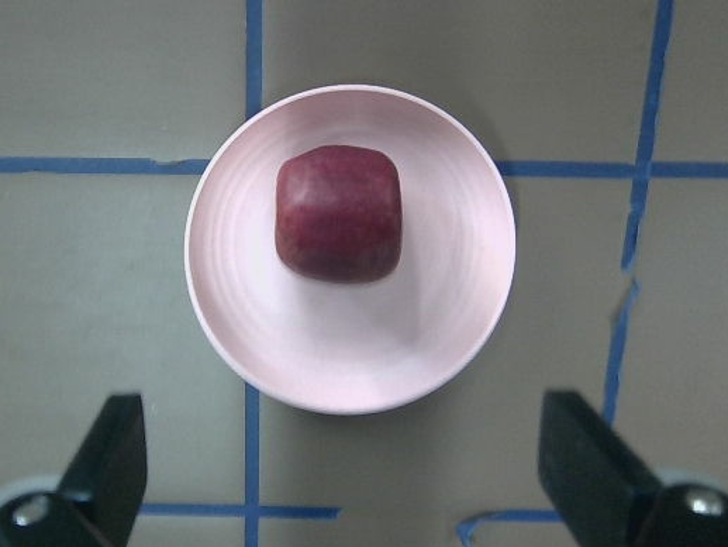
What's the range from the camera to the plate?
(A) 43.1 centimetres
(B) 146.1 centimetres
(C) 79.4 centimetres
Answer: (A) 43.1 centimetres
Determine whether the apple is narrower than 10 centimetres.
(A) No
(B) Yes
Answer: (B) Yes
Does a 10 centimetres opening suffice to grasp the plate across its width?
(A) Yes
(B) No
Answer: (B) No
